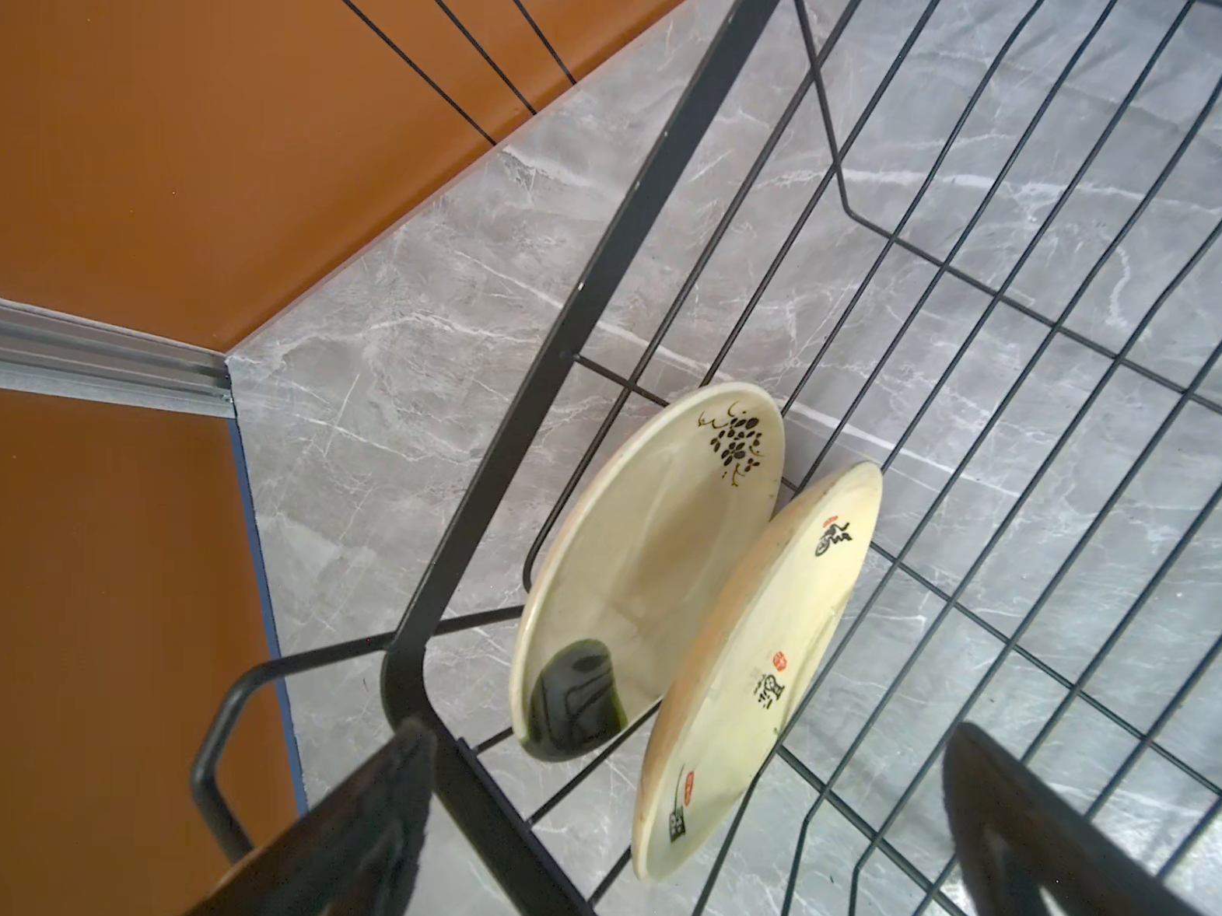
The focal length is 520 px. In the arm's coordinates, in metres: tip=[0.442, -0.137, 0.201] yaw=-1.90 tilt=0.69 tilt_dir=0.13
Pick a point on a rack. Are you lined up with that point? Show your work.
Rack: pixel (605, 267)
Spot straight below the gripper: (801, 622)
Gap right in the image ≈ -0.034 m
Gap up in the image ≈ 0.108 m
Image right, in the arm's axes = (cos(yaw), sin(yaw)) = (cos(-1.90), sin(-1.90)) = (-0.323, -0.946)
Image up, in the arm's axes = (-sin(yaw), cos(yaw)) = (0.946, -0.323)
Move = gap right × image right + gap up × image up = -0.034 × (-0.323, -0.946) + 0.108 × (0.946, -0.323) = (0.113, -0.003) m
Goal = tip + move = (0.442, -0.137) + (0.113, -0.003) = (0.555, -0.140) m
Distance to move = √(0.113² + (-0.003)²) = 0.113 m
Lined up (within 0.02 m)? 0.113 ≥ 0.02, so no
